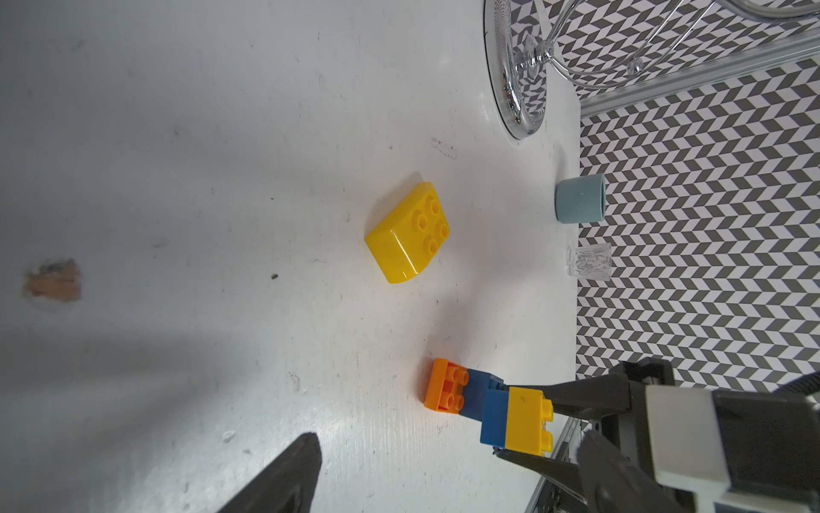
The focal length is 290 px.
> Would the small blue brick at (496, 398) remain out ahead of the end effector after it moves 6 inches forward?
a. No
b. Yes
a.
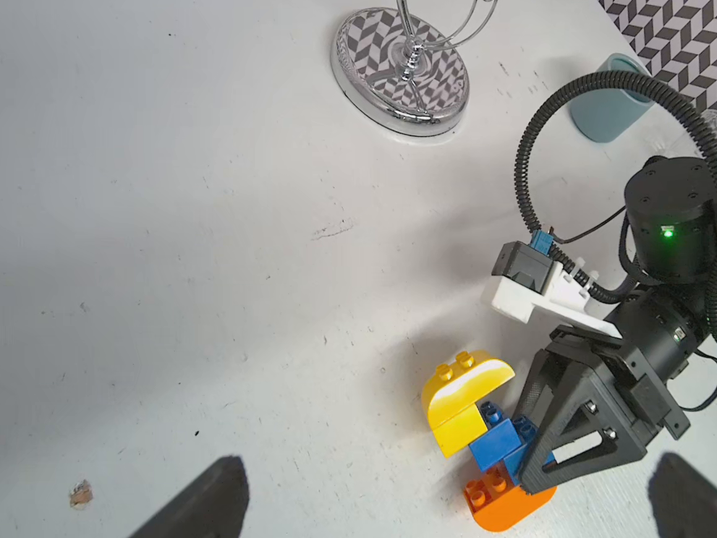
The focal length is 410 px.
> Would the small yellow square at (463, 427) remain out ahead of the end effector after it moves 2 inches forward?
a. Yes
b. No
a.
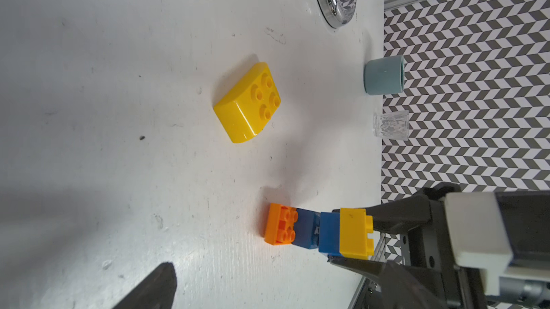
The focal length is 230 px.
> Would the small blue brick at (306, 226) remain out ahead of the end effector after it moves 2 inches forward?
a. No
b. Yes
b.
